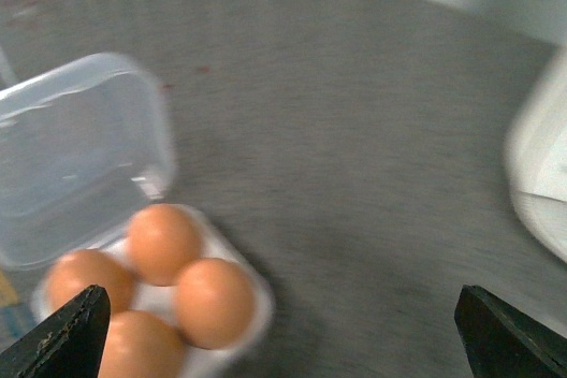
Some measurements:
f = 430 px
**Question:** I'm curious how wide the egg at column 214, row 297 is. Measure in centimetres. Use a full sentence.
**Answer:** The estimated width of the egg at column 214, row 297 is 3.8 cm.

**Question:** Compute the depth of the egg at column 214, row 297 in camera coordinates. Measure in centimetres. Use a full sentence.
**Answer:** Along the camera's viewing axis, the egg at column 214, row 297 is 19.2 cm out.

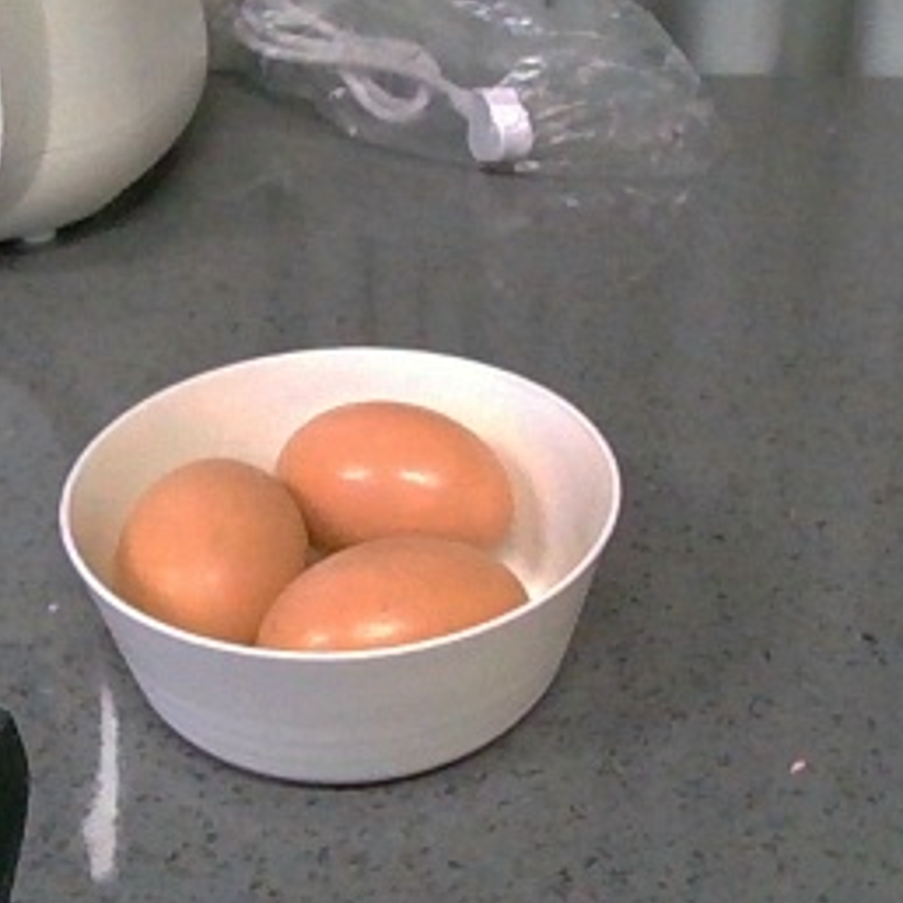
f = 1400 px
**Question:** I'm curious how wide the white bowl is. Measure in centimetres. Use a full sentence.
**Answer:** The estimated width of the white bowl is 11.1 cm.

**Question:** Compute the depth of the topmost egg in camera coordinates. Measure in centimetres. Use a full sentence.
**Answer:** Along the camera's viewing axis, the topmost egg is 31.9 cm out.

